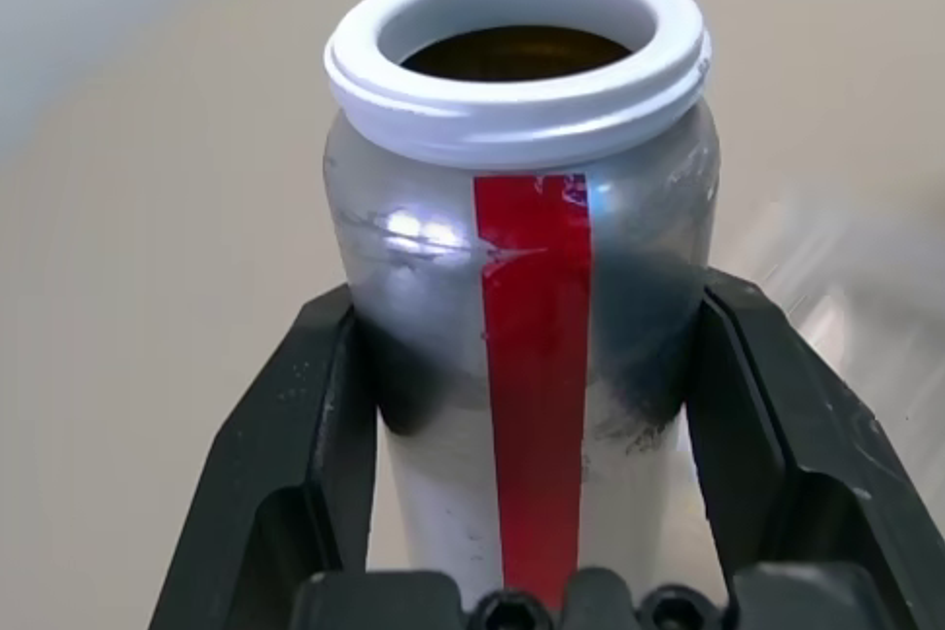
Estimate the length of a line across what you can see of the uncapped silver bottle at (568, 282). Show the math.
Physical size: about 4.3 cm
Opposite edges: (350, 282), (702, 282)
Size in pixels = 702 - 350 = 352 px
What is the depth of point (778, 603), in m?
0.060
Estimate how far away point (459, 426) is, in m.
0.096
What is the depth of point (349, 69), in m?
0.081
